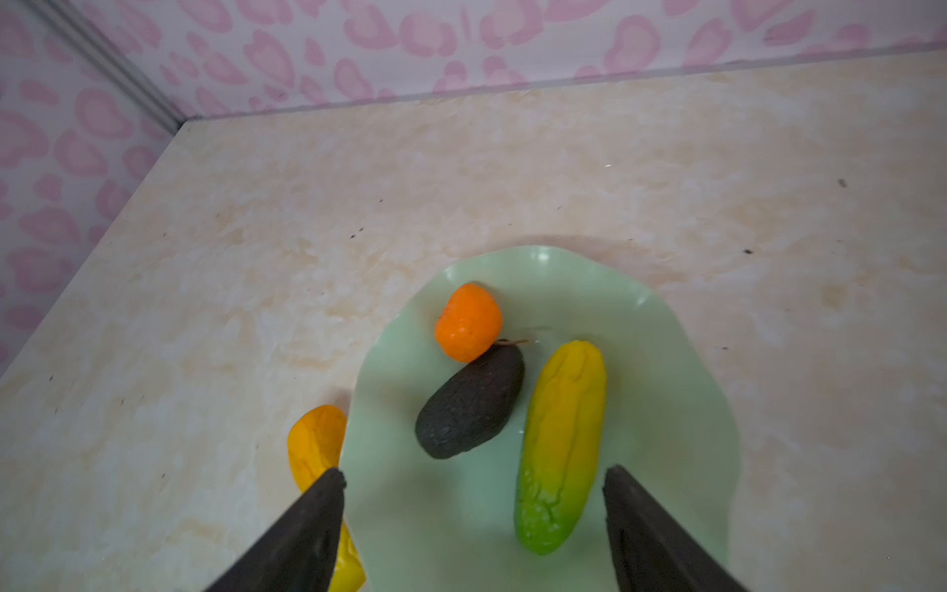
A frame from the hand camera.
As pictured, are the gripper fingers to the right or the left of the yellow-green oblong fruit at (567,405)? left
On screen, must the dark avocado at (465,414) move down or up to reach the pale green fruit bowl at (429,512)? down
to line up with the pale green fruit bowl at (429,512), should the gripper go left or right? left
